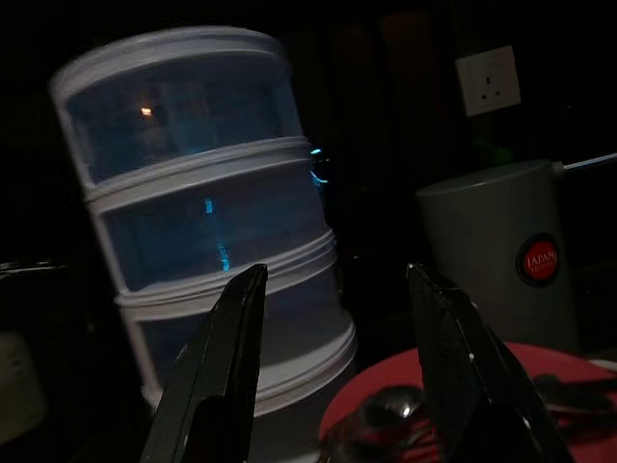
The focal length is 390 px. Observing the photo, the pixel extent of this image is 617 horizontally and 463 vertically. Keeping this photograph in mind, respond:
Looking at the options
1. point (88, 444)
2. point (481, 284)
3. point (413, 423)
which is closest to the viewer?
point (413, 423)

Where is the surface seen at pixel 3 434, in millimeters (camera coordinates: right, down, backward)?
(-314, 205, -390)

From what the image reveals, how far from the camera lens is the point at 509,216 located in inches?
13.45

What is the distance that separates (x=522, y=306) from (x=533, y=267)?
3.8 centimetres

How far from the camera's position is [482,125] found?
1.768ft

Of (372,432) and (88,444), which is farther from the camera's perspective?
(88,444)

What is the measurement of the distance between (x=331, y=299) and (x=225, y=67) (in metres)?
0.250

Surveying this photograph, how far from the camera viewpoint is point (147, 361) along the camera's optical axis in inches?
13.31

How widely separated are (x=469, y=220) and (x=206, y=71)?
265 millimetres

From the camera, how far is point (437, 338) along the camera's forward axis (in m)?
0.085

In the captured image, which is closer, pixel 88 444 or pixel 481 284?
pixel 481 284

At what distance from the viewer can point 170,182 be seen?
0.294 metres

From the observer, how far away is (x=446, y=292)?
8.5 centimetres

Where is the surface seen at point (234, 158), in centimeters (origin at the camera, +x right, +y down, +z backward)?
(-6.0, -6.0, -30.6)

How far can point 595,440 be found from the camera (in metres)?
0.234

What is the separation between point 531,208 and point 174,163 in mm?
310

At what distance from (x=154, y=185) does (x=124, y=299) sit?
11.3 cm

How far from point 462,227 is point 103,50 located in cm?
33.5

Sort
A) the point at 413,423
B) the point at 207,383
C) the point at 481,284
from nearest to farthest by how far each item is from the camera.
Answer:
the point at 207,383 → the point at 413,423 → the point at 481,284

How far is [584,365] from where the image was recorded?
0.966 feet

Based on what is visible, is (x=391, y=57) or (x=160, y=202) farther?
(x=391, y=57)

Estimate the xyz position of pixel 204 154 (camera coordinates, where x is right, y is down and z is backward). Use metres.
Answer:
(-0.082, -0.062, -0.299)

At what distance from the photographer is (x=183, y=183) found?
0.963 feet
